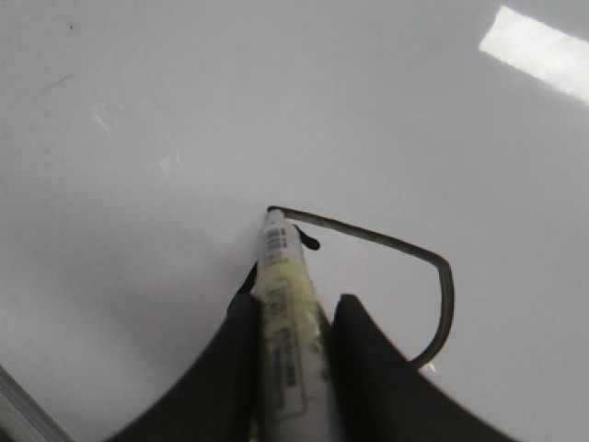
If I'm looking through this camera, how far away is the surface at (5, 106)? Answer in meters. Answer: 0.189 m
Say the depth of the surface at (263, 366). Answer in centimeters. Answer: 8.6 cm
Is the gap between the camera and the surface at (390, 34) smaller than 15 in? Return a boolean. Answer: True
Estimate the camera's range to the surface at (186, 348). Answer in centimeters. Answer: 18.3 cm
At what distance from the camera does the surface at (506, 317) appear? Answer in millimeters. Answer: 174 mm
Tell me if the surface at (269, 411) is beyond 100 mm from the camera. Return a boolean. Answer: False
